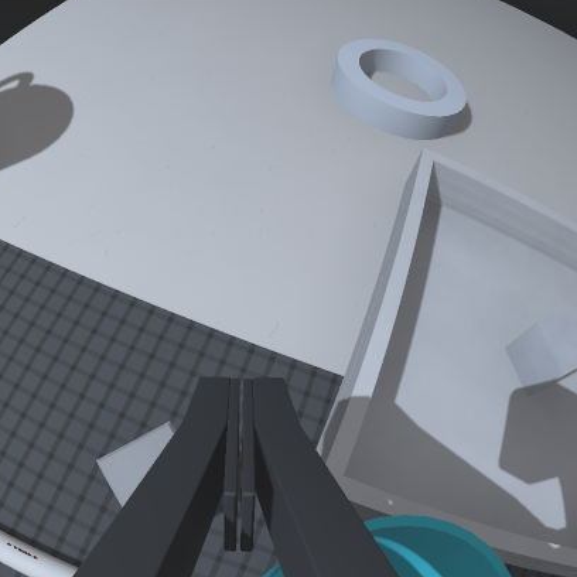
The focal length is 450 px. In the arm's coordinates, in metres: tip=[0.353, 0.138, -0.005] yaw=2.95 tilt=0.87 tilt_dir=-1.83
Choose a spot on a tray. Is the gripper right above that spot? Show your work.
Tray: at (474, 398)
Spot straight below the gripper: (224, 456)
Error right in the image ≈ 0.125 m
Error up in the image ≈ 0.025 m
Image right, in the arm's axes = (cos(yaw), sin(yaw)) = (cos(2.95), sin(2.95)) = (-0.982, 0.190)
Image up, in the arm's axes = (-sin(yaw), cos(yaw)) = (-0.190, -0.982)
Move = error right * image right + error up * image up = 0.125 * (-0.982, 0.190) + 0.025 * (-0.190, -0.982) = (-0.128, -0.001) m
Target = tip + move = (0.353, 0.138) + (-0.128, -0.001) = (0.225, 0.137) m
Length of the move = sqrt((-0.128)^2 + (-0.001)^2) = 0.128 m
Lined up (within 0.02 m)? 0.128 >= 0.02, so no
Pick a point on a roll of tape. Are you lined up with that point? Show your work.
Roll of tape: at (391, 106)
Spot straight below the gripper: (224, 456)
Error right in the image ≈ 0.109 m
Error up in the image ≈ 0.228 m
Image right, in the arm's axes = (cos(yaw), sin(yaw)) = (cos(2.95), sin(2.95)) = (-0.982, 0.190)
Image up, in the arm's axes = (-sin(yaw), cos(yaw)) = (-0.190, -0.982)
Move = error right * image right + error up * image up = 0.109 * (-0.982, 0.190) + 0.228 * (-0.190, -0.982) = (-0.150, -0.203) m
Target = tip + move = (0.353, 0.138) + (-0.150, -0.203) = (0.203, -0.065) m
Length of the move = sqrt((-0.150)^2 + (-0.203)^2) = 0.252 m
Lined up (within 0.02 m)? 0.252 >= 0.02, so no
